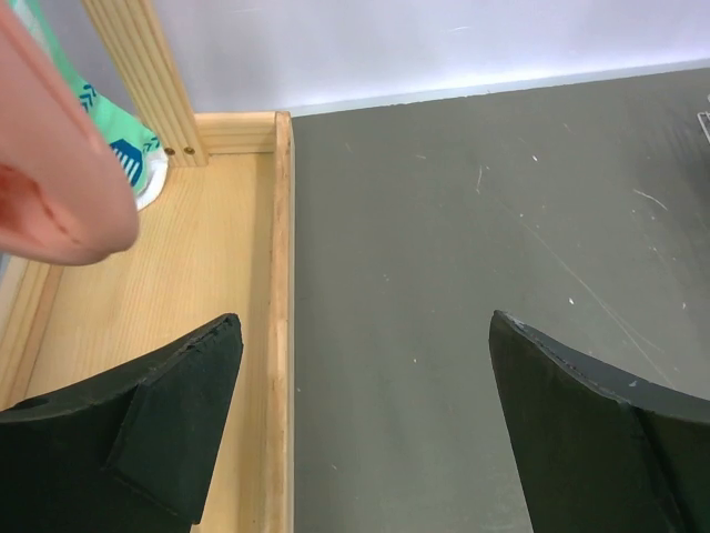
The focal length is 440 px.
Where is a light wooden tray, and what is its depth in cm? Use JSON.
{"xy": [211, 254], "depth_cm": 43.2}
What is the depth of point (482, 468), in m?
0.35
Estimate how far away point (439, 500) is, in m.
0.33
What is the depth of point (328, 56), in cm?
51.9
